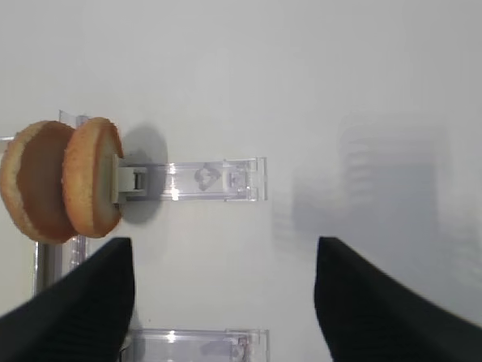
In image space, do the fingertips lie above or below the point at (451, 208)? below
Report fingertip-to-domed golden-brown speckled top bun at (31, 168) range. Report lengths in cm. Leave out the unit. 20.3
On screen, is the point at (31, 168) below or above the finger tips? above
